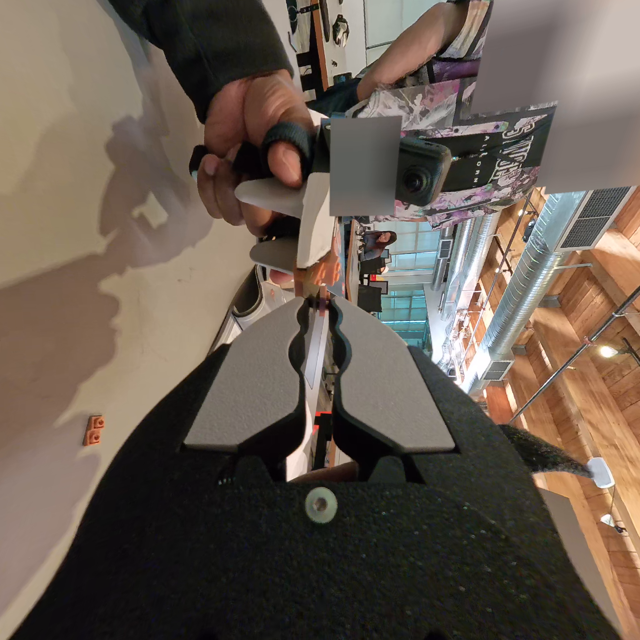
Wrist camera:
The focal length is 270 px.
Question: So is the assembly at pixel (x=323, y=275) further from the camera than 90 millimetres, would you say?
Answer: yes

Question: What's the additional depth of the point at (x=98, y=193) compared with the thin brown plate at pixel (x=322, y=304) (millimetres)?
Answer: 34 millimetres

Question: Which is the closer of the two, the point at (x=32, y=329) or the point at (x=221, y=371)?
Answer: the point at (x=221, y=371)

Question: the camera and the point at (x=346, y=424) more than 200 millimetres apart?
Answer: no

Question: I'd like the distance from the camera to the point at (x=248, y=594). Answer in millimetres.
Answer: 40 millimetres

Question: Let me know the depth of the point at (x=111, y=62). Answer in millimetres.
Answer: 181 millimetres

Question: From the viewpoint of this shot, is the point at (x=147, y=356) under 300 millimetres away?
Answer: yes

